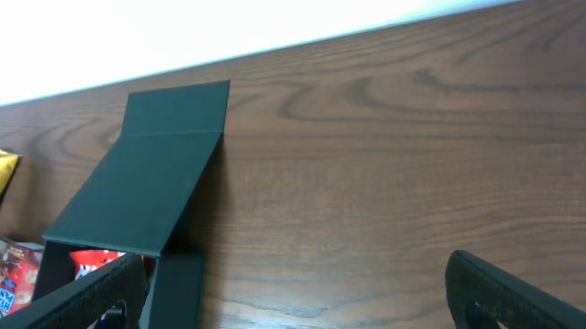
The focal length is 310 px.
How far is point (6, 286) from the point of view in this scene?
18.11 inches

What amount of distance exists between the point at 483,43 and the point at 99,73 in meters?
0.60

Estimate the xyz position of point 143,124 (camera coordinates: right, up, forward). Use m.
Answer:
(-0.238, 0.064, 0.489)

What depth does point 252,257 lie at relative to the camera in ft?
1.22

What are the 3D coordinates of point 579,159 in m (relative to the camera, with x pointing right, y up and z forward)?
(0.258, 0.004, 0.278)

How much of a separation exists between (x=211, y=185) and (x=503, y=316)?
383mm

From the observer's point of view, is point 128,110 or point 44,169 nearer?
point 128,110

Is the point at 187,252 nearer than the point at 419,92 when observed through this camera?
No

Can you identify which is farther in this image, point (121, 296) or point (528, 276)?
point (528, 276)

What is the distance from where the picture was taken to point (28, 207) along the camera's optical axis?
0.55 meters

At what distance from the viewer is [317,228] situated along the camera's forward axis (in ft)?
1.15

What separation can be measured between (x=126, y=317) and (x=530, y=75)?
38.3 cm

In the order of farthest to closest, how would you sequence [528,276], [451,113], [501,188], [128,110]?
[128,110] > [451,113] > [501,188] > [528,276]

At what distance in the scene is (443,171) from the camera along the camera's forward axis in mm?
317

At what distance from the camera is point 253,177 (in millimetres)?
397

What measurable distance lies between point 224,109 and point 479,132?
315mm

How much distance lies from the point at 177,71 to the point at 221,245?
0.29 metres

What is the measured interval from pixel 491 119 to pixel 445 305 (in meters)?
0.19

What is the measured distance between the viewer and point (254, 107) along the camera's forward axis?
42.2cm

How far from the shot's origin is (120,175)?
16.90 inches

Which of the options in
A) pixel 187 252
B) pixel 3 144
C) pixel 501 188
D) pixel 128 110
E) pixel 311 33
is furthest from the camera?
pixel 3 144

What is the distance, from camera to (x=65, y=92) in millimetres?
594

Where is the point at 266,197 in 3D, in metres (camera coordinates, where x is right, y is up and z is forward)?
(-0.033, -0.041, 0.383)
